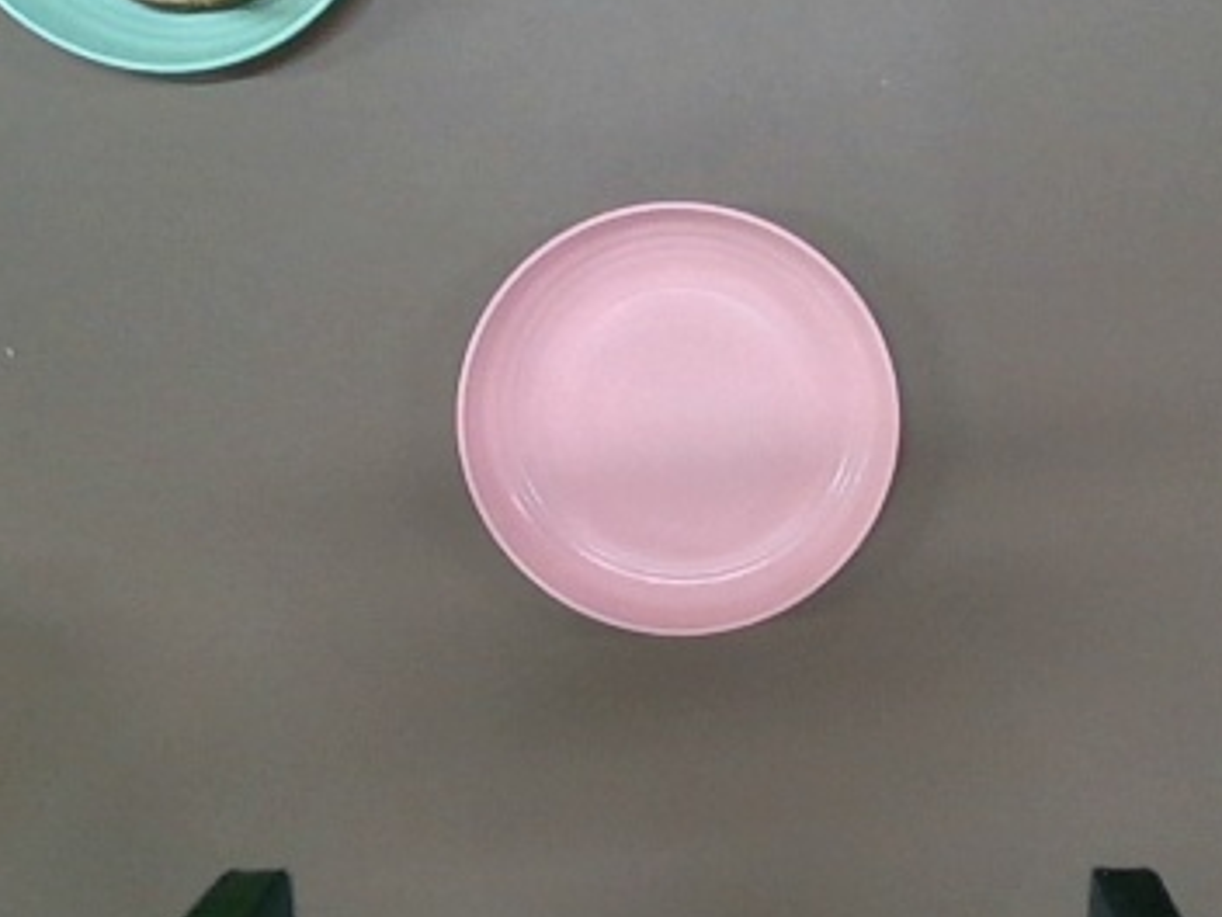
Could you tell me the width of the pink plate near column 682, row 408, in millimetres?
197
What is the depth value of the pink plate near column 682, row 408, in millimetres?
626
